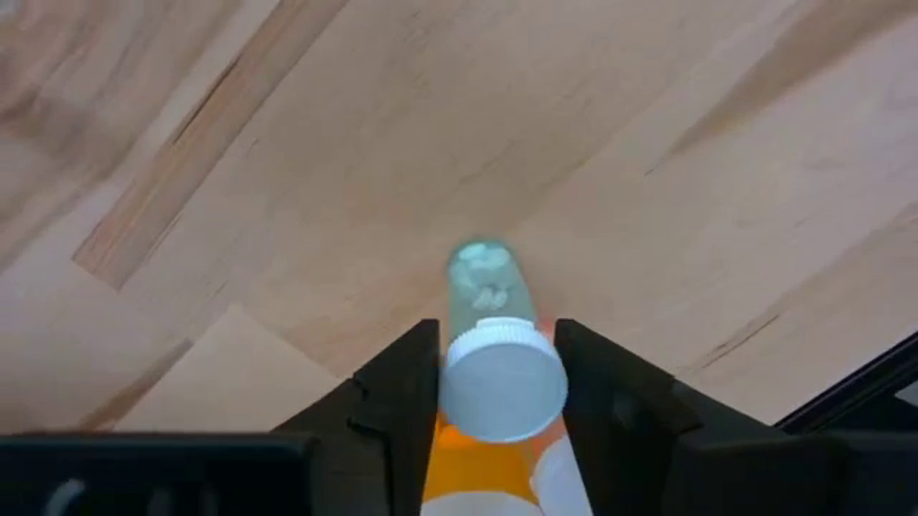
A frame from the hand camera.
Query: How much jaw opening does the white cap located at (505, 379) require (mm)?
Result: 24 mm.
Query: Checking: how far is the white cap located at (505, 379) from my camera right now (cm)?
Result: 8.9 cm.
